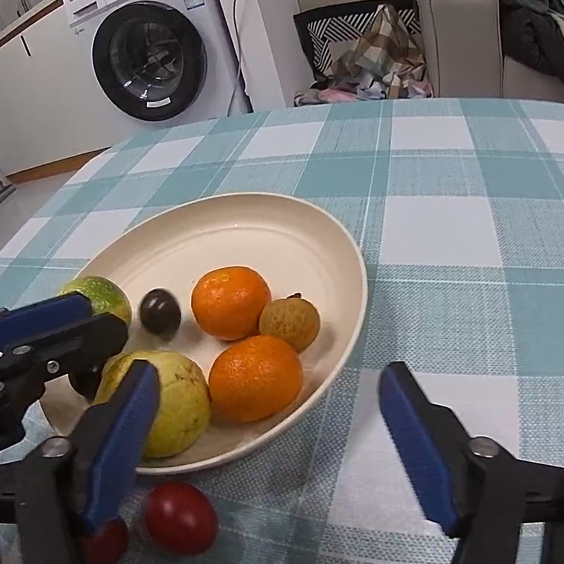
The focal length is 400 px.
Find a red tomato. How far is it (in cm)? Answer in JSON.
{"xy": [181, 521], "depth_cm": 12.3}
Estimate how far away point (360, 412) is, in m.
0.167
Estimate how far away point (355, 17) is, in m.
1.395
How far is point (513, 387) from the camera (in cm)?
15.1
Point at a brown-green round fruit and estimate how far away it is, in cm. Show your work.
Pixel: (291, 318)
Opposite edges: (265, 306), (318, 333)
Size in the image = sqrt((318 - 265)**2 + (333 - 306)**2) = 59 px
Actual size ~ 2.8 cm
Distance from the camera = focal length * actual size / size in the image = 400 * 2.8 / 59 = 19.0 cm
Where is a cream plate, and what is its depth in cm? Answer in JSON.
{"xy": [302, 251], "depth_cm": 24.4}
